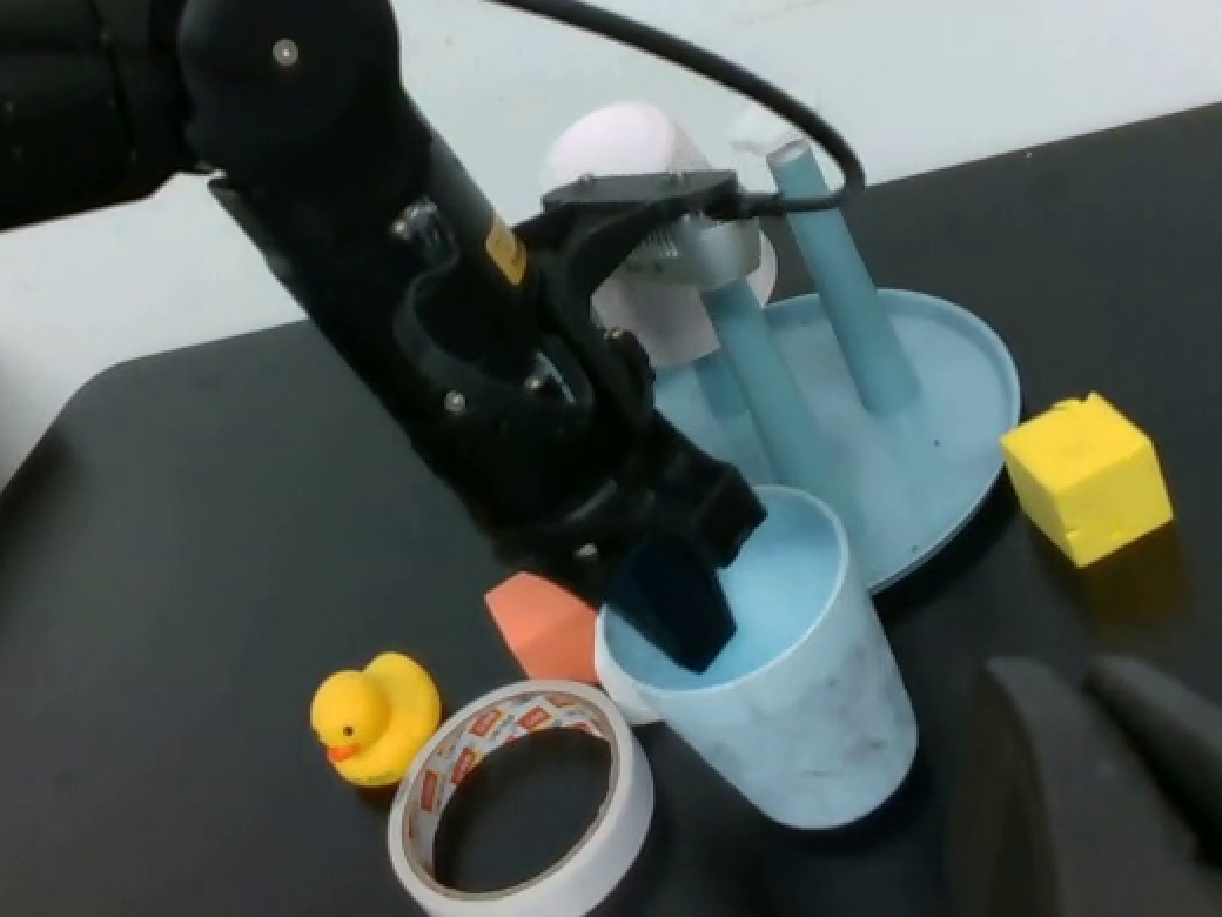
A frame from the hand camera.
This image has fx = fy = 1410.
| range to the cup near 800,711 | 37.3 centimetres |
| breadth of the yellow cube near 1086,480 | 4.5 centimetres |
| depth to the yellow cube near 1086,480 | 43.7 centimetres |
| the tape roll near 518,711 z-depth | 48.7 centimetres |
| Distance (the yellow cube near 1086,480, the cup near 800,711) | 13.2 centimetres |
